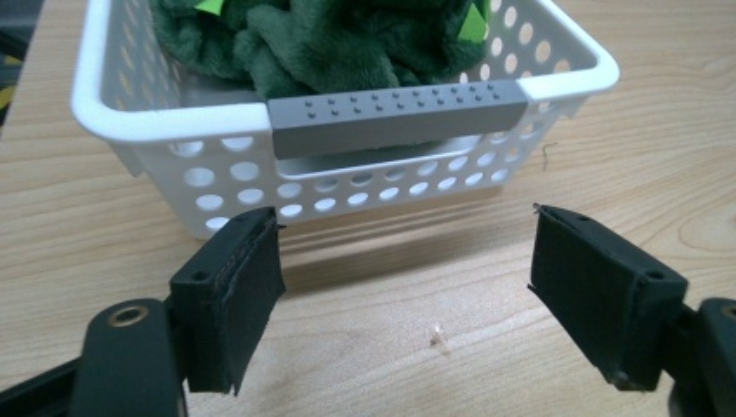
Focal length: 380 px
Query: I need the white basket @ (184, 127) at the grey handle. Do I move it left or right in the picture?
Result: right
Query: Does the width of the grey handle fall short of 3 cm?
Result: Yep.
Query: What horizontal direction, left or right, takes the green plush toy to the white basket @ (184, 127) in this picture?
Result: left
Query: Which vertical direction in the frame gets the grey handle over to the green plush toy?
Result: up
